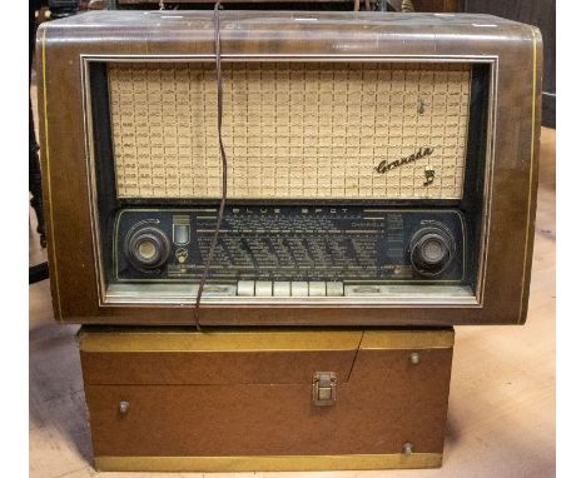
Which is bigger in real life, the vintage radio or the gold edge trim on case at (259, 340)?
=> vintage radio
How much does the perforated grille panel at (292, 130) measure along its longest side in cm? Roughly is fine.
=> 41
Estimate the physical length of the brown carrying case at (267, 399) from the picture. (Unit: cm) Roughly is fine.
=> 45
